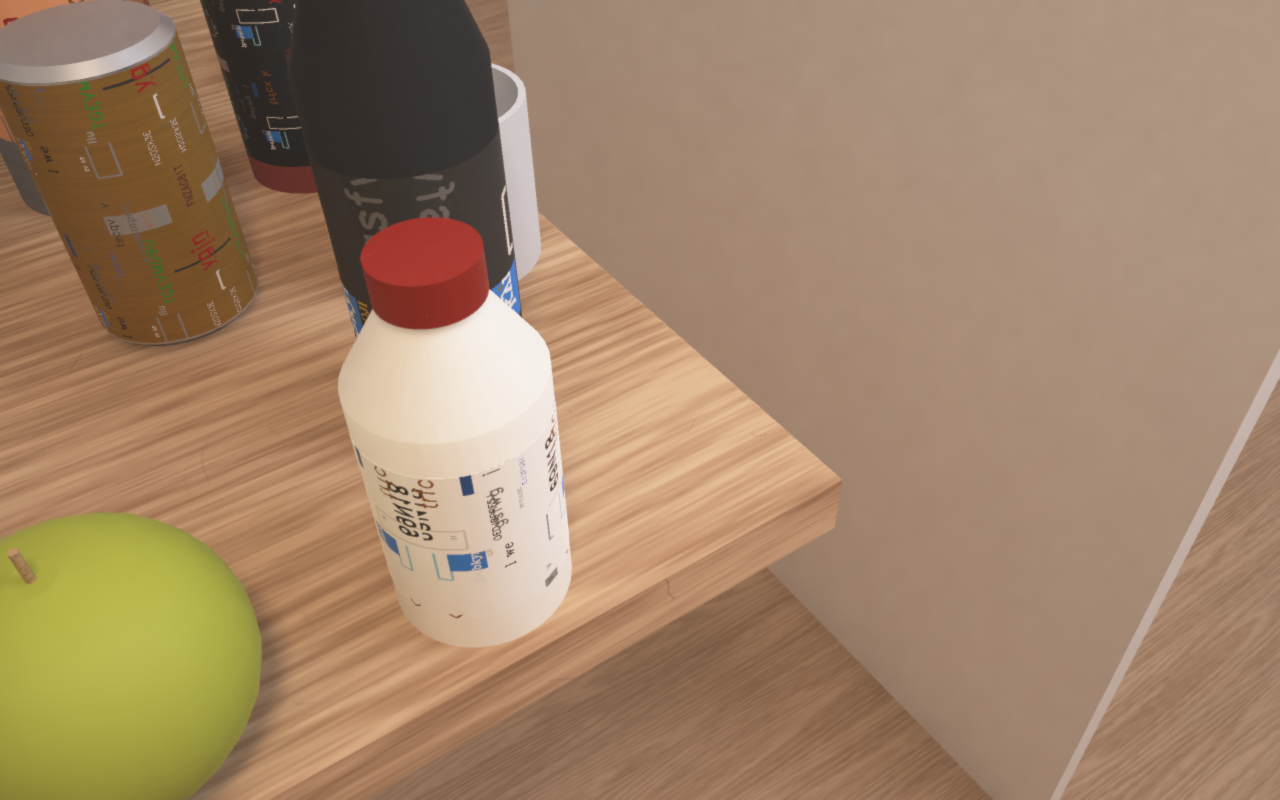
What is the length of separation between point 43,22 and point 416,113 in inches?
7.28

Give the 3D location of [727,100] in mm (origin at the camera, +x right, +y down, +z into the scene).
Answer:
(73, -248, 865)

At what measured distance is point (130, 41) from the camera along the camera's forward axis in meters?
0.366

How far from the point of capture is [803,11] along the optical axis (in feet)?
2.444

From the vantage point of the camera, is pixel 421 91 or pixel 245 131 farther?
pixel 245 131

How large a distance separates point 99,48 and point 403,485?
210 millimetres

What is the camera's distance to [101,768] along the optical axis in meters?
0.239

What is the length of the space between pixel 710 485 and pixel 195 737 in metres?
0.184

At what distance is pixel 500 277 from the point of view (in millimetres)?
351

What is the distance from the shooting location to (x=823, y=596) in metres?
1.063

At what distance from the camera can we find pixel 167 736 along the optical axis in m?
0.247

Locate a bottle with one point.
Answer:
(456,439)

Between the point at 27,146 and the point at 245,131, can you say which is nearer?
the point at 27,146

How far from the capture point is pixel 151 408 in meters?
0.406

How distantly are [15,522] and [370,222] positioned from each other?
0.173m

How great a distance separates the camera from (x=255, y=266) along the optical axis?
47.6 centimetres

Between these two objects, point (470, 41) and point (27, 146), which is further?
point (27, 146)

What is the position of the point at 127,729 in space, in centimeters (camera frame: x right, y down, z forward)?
(-11.8, 7.6, 24.1)
